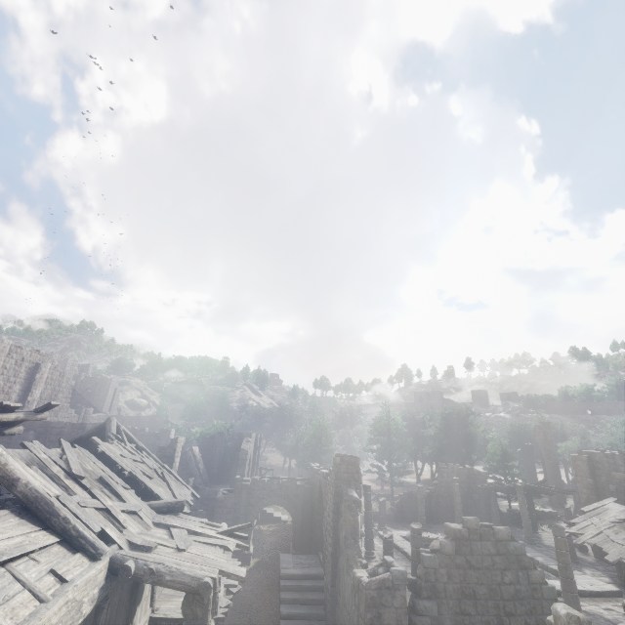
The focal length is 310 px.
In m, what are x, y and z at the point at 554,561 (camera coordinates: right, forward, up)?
(15.08, 19.50, -15.51)

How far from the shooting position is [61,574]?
6121 millimetres

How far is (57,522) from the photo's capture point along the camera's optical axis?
283 inches

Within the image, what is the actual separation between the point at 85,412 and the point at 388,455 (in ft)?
116

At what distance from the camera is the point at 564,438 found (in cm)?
6144

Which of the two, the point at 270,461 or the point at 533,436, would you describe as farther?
the point at 270,461

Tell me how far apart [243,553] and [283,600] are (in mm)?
6991

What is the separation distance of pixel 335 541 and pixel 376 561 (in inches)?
240

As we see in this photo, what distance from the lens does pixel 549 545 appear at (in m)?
23.8

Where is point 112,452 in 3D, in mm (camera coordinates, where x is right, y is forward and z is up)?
(-8198, 12828, -5753)

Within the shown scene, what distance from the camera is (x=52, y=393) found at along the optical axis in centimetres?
3119

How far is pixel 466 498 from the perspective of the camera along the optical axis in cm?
3000

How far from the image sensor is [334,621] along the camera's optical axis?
13766mm

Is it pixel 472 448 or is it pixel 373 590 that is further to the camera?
pixel 472 448

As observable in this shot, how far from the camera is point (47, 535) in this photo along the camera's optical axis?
686 cm

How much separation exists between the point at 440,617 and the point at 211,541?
306 inches

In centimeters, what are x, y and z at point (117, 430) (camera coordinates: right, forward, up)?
(-998, 1602, -603)

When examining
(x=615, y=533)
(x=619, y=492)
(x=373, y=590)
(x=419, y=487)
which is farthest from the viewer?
(x=419, y=487)

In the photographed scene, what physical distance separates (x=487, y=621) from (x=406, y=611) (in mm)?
3009

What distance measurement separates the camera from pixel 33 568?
19.4 ft

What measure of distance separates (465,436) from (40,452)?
54341 mm

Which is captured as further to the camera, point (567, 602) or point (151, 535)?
point (567, 602)

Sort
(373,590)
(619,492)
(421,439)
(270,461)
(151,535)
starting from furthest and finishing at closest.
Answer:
(270,461) → (421,439) → (619,492) → (373,590) → (151,535)
